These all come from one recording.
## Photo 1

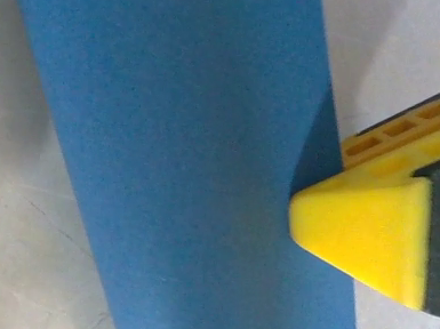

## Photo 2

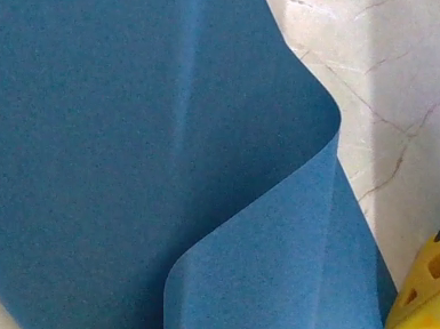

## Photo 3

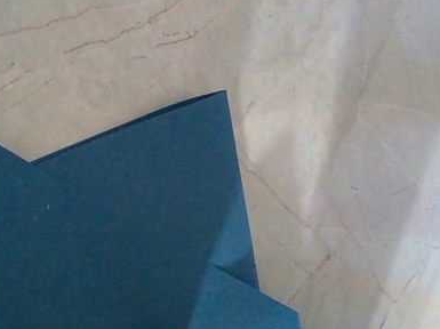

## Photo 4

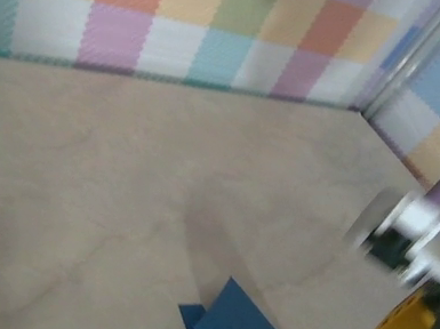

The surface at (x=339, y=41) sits 80 cm from the camera.
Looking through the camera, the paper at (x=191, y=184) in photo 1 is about 11 cm away.
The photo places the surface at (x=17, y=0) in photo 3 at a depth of 6 cm.
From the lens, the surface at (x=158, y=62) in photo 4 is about 66 cm away.
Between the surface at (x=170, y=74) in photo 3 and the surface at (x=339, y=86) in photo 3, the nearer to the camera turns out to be the surface at (x=170, y=74) in photo 3.
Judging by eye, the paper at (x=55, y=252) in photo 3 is 7 cm from the camera.
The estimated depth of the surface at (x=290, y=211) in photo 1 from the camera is 12 cm.
